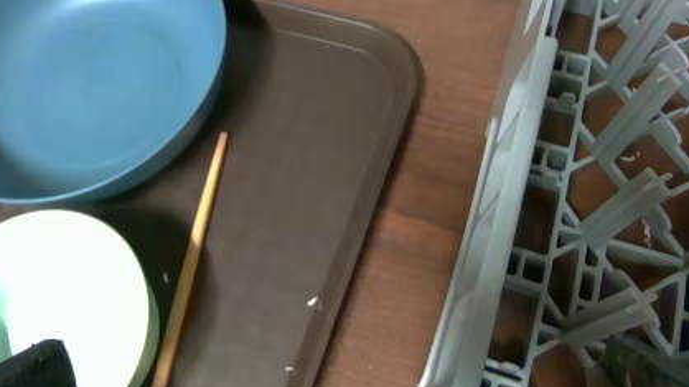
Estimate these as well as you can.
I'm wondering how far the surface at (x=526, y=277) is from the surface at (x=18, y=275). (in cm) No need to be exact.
28
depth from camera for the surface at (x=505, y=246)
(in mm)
203
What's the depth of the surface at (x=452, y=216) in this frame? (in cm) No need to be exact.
32
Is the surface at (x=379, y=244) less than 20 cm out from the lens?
No.
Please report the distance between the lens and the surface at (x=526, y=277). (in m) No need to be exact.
0.29
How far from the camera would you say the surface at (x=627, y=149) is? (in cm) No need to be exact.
32
